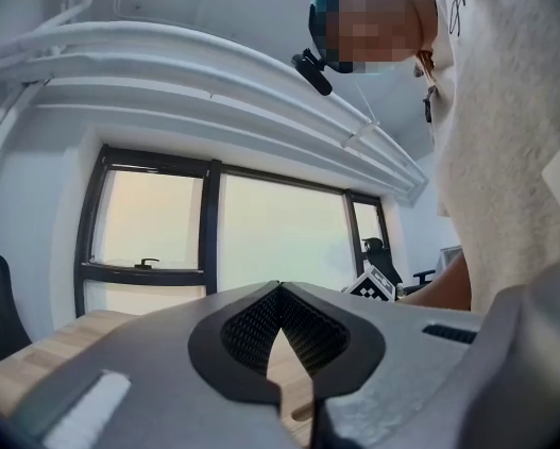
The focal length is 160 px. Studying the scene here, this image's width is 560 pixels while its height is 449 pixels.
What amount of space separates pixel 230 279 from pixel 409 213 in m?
3.336

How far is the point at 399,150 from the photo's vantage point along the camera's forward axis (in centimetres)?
152.5

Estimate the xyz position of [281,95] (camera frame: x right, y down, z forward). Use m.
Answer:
(0.006, -0.863, 0.882)

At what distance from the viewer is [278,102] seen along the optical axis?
0.904 meters

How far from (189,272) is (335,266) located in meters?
1.458

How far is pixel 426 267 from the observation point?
252.0 cm

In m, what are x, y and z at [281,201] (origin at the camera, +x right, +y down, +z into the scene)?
(0.010, -0.224, 1.571)

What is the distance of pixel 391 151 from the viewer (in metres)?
1.550

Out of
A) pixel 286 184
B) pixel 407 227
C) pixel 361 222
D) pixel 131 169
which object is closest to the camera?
pixel 131 169

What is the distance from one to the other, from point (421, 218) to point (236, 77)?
3.801 metres

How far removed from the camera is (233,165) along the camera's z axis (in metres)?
1.319

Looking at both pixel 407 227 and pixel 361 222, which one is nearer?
pixel 361 222

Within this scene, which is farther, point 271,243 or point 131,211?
point 271,243

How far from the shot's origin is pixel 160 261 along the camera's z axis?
983 millimetres

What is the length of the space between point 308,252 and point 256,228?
0.597 m

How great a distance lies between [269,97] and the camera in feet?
2.829

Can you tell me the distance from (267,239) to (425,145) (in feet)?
12.378

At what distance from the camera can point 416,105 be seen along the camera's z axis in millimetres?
2031

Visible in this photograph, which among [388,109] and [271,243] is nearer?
[271,243]

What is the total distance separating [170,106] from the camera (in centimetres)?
82.6

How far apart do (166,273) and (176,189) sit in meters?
0.618

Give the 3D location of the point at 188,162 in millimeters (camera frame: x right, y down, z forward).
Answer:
(-729, -477, 1120)

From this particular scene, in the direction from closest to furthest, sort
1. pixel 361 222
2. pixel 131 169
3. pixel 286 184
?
pixel 131 169 → pixel 286 184 → pixel 361 222
